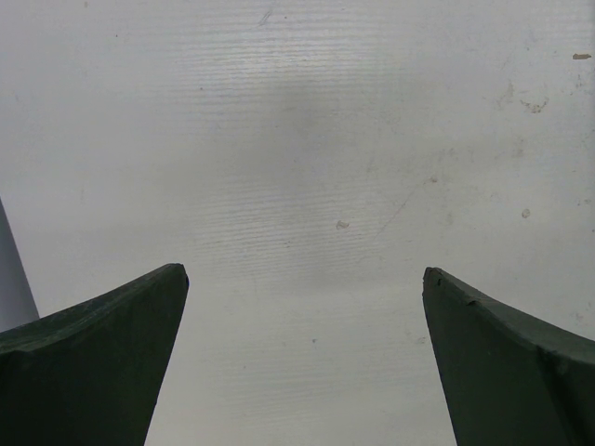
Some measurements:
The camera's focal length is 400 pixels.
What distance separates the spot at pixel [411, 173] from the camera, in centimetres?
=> 27.8
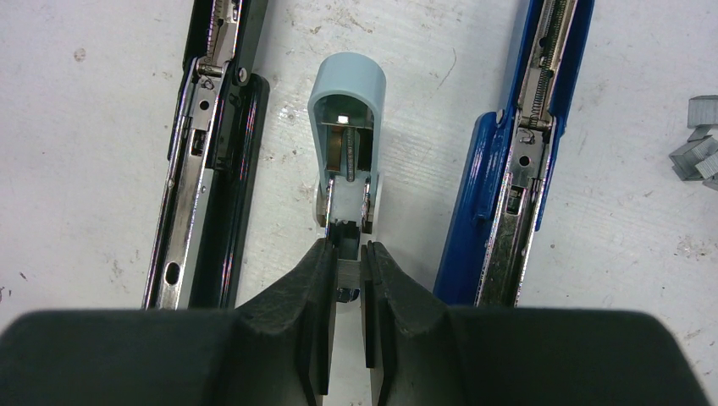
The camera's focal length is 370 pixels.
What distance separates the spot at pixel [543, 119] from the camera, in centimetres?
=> 14.0
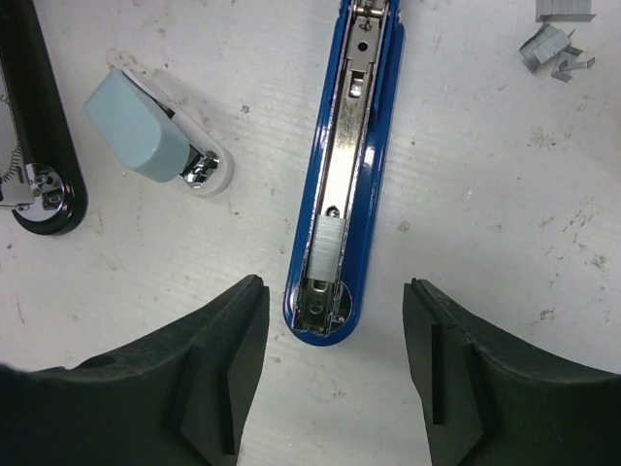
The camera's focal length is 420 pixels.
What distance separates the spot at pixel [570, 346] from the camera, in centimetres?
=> 18.5
